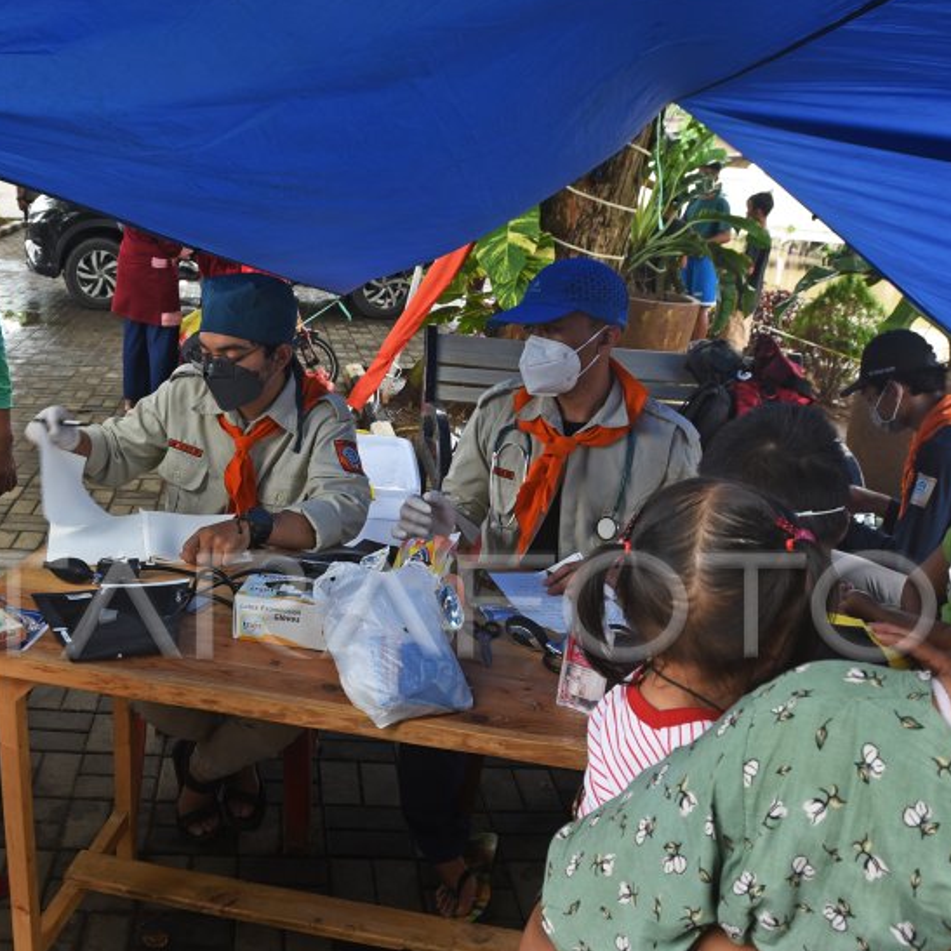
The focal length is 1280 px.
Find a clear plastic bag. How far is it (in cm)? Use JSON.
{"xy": [392, 642], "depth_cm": 143.2}
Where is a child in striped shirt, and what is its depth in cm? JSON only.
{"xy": [645, 717], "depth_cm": 104.9}
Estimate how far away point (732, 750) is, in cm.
78.1
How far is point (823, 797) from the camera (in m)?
0.75
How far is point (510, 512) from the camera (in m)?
2.06
